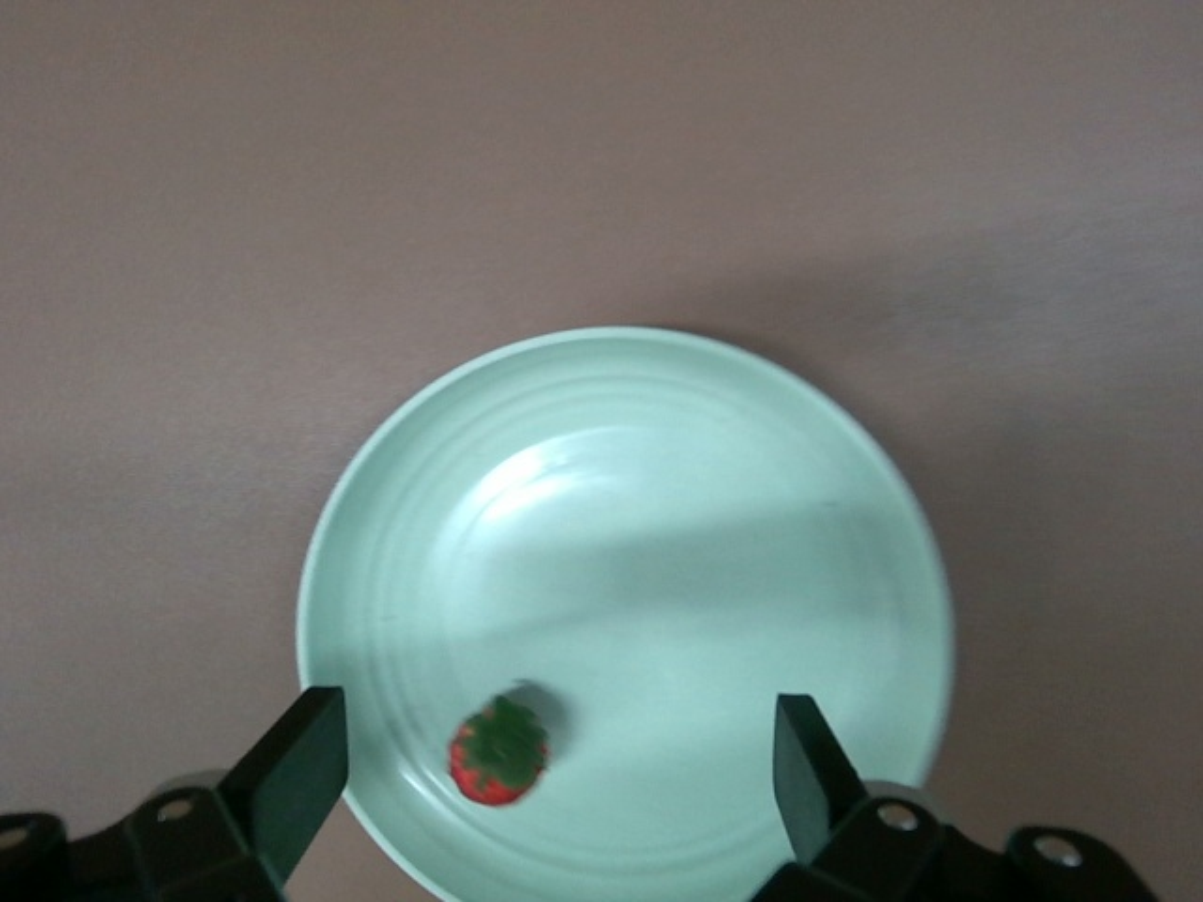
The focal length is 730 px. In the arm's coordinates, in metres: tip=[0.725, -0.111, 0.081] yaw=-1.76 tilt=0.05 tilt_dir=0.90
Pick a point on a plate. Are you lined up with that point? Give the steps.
Plate: at (660, 527)
Going straight down, the gripper lands at: (587, 630)
Offset right in the image ≈ 0.025 m
Offset up in the image ≈ 0.035 m
Image right, in the arm's axes = (cos(yaw), sin(yaw)) = (cos(-1.76), sin(-1.76)) = (-0.188, -0.982)
Image up, in the arm's axes = (-sin(yaw), cos(yaw)) = (0.982, -0.188)
Move = offset right · image right + offset up · image up = 0.025 · (-0.188, -0.982) + 0.035 · (0.982, -0.188) = (0.030, -0.031) m
Target = tip + move = (0.725, -0.111) + (0.030, -0.031) = (0.755, -0.142) m
Distance to move = √(0.030² + (-0.031)²) = 0.043 m
Lined up (within 0.02 m)? 0.043 ≥ 0.02, so no
